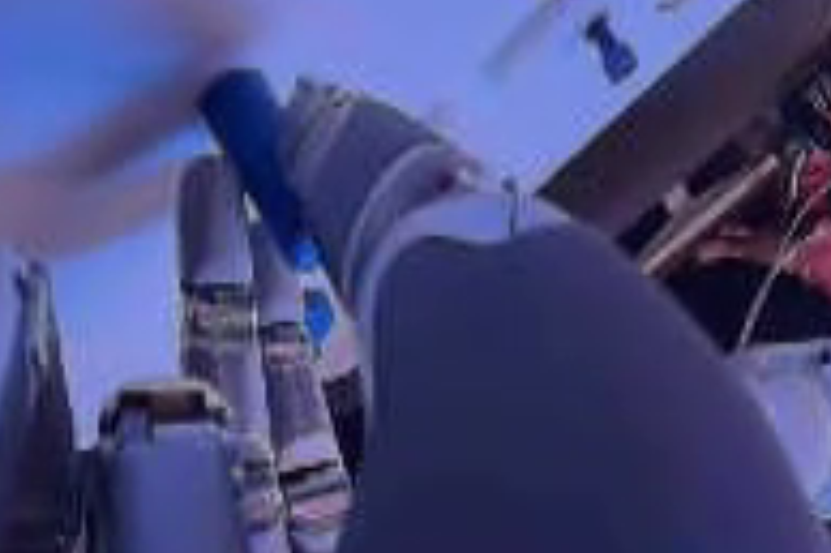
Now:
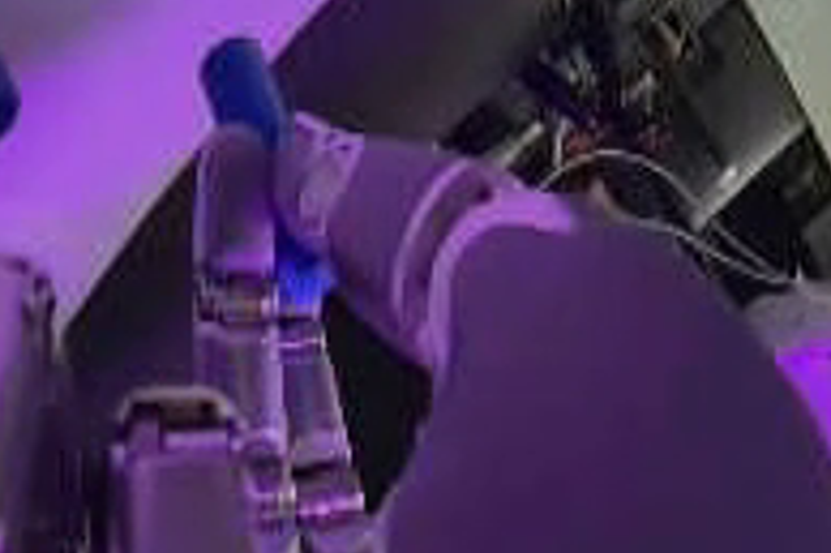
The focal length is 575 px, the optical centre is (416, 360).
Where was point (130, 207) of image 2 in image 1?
[564, 153]
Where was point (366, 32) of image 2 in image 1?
[710, 57]
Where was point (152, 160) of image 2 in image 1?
[592, 122]
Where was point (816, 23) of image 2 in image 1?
out of view
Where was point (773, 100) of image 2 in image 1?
out of view
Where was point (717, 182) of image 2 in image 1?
out of view
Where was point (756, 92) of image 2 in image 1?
out of view
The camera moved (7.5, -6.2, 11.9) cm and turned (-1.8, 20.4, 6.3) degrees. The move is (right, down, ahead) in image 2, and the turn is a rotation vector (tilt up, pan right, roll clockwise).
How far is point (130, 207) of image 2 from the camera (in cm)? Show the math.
Match in image 1: (564, 153)
Lens distortion: too large to triangulate
Depth ≈ 21.7 cm
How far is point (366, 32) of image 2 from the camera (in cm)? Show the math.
Match in image 1: (710, 57)
Lens distortion: too large to triangulate
Depth ≈ 26.4 cm
